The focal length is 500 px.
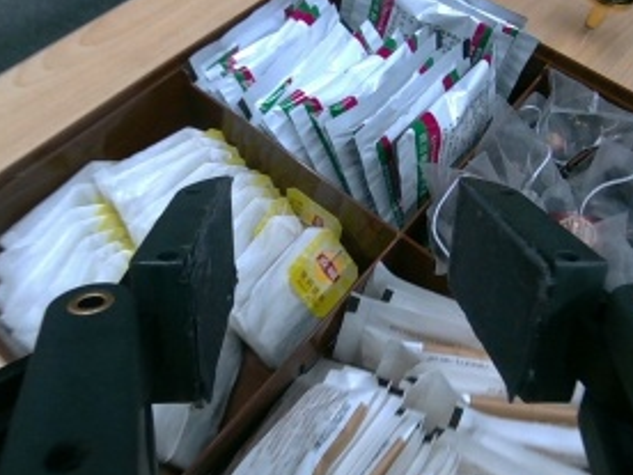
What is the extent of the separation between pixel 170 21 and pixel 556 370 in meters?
0.33

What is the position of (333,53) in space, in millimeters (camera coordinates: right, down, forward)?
(8, -89, 241)

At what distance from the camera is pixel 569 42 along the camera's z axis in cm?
33.4

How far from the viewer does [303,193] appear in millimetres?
221

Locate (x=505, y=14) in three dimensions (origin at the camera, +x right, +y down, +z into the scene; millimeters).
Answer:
(87, -102, 228)

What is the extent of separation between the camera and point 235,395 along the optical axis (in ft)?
0.64

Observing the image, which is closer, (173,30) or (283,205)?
(283,205)

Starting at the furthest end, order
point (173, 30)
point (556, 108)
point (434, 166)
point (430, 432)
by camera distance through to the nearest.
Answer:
point (173, 30)
point (556, 108)
point (434, 166)
point (430, 432)

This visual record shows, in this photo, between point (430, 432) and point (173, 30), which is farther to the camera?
point (173, 30)

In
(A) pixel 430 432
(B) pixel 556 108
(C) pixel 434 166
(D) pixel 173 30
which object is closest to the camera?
(A) pixel 430 432

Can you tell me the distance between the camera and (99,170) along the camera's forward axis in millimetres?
212

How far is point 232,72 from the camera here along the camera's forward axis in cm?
22.6

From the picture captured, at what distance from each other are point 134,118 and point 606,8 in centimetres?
29.4

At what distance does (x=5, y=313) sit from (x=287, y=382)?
10.6cm

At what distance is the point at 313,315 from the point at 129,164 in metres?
0.10

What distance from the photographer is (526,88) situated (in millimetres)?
249

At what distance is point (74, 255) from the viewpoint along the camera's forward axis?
7.65 inches

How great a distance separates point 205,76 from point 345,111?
0.234ft

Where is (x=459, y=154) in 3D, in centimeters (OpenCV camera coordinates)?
(6.4, -3.7, 22.4)

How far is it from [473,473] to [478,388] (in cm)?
2.6

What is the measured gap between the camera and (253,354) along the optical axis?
203mm

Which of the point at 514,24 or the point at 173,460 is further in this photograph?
the point at 514,24

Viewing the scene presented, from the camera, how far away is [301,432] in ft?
0.53
